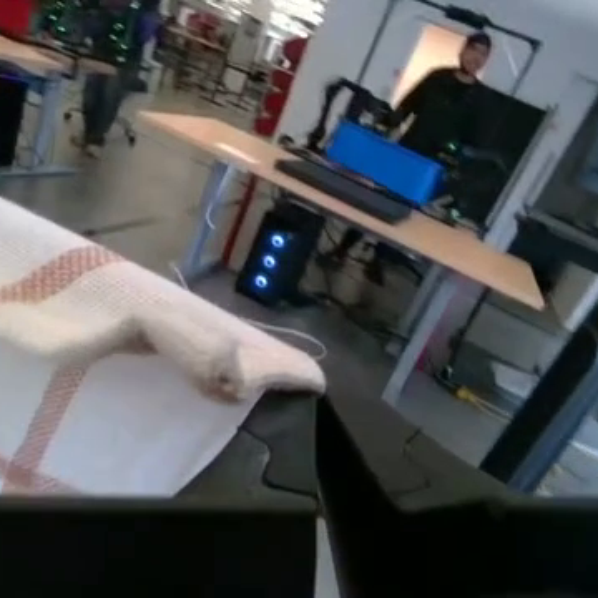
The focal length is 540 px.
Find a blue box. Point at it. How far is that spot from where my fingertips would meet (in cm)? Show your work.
Where the fingertips would meet: pixel (317, 391), depth ≈ 10.9 cm
Blue box: pixel (361, 150), depth ≈ 264.6 cm
Ahead = object depth - fingertip depth = 264.6 - 10.9 = 253.7 cm
Right of the fingertips ≈ 46.0 cm
Down from the fingertips ≈ -75.3 cm
Total distance = sqrt(ahead^2 + right^2 + down^2) = sqrt(253.7^2 + 46.0^2 + (-75.3)^2) = 268.6 cm
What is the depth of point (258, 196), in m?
3.498
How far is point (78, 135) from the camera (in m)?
4.434
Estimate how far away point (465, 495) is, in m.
0.057
